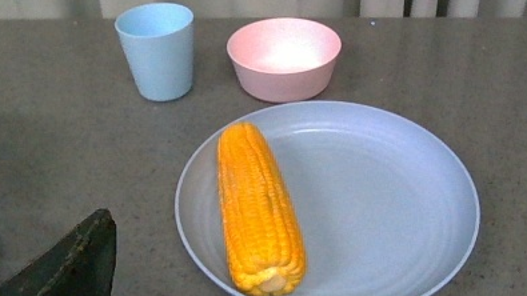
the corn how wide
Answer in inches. 2
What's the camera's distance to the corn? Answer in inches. 13
